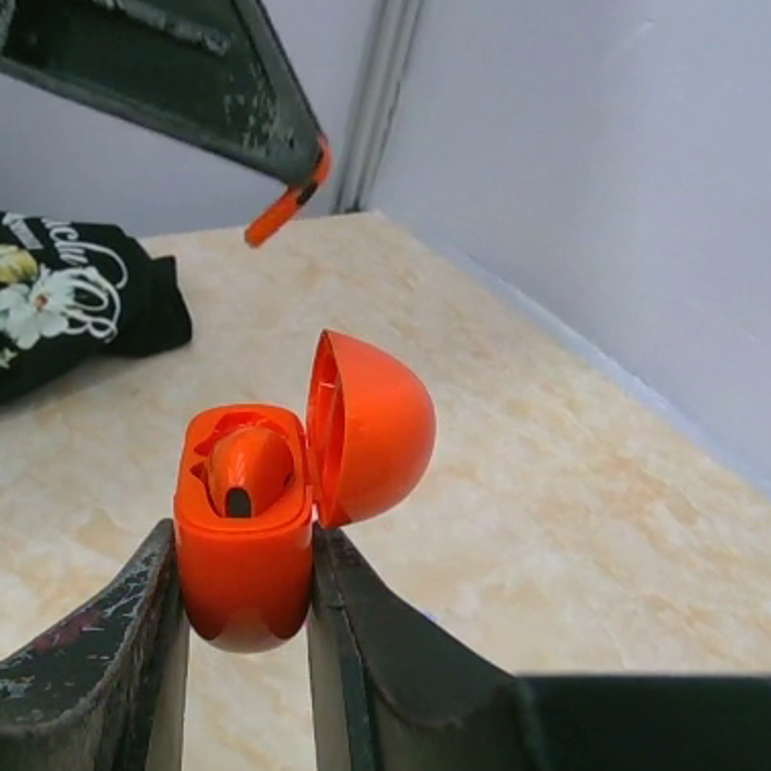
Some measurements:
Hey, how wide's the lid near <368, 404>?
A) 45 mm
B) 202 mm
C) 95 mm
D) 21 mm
D)
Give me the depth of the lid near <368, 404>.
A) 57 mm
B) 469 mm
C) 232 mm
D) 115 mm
D)
